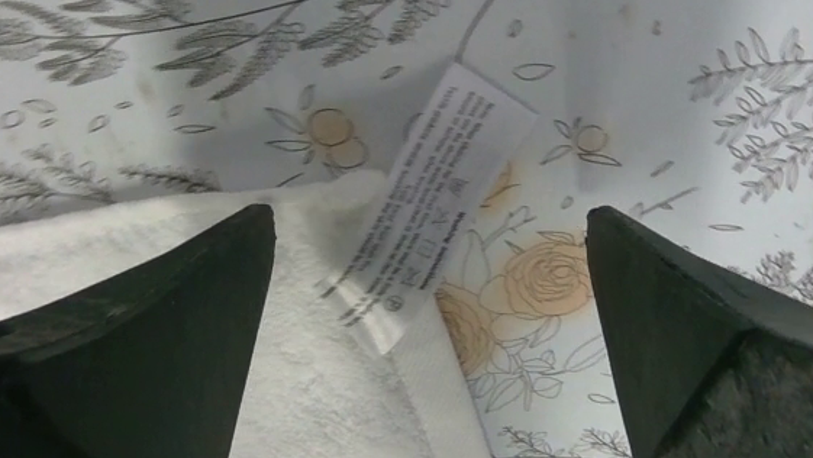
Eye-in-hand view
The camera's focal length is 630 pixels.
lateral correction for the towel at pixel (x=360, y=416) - Left
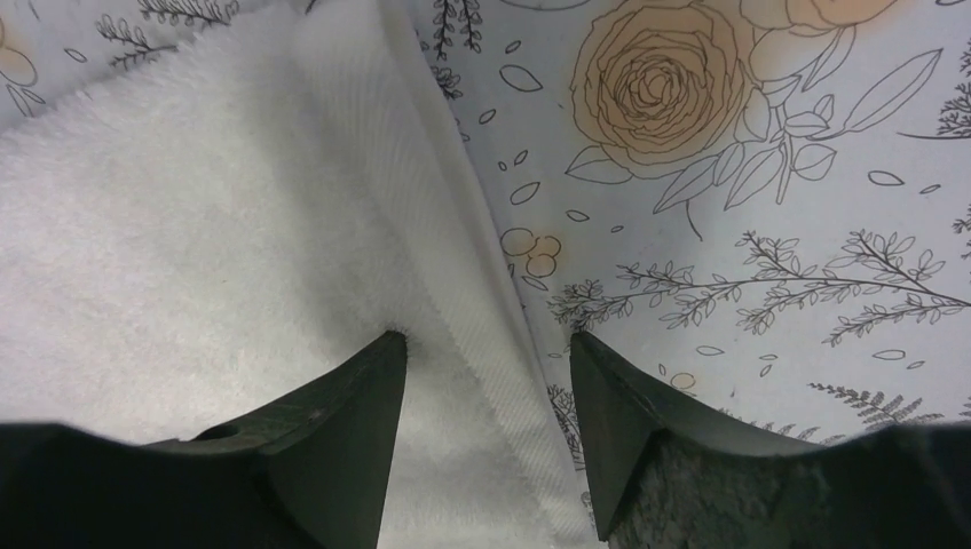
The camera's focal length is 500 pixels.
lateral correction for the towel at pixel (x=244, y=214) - Left
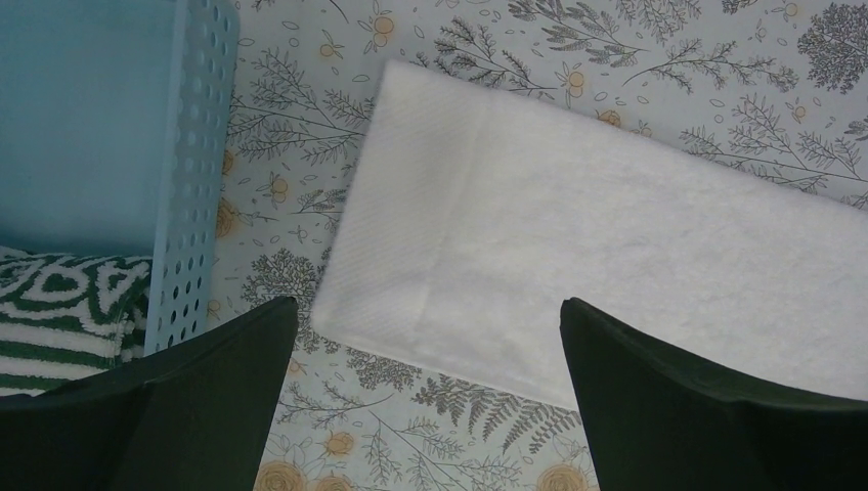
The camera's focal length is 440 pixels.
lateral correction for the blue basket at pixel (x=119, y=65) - Left
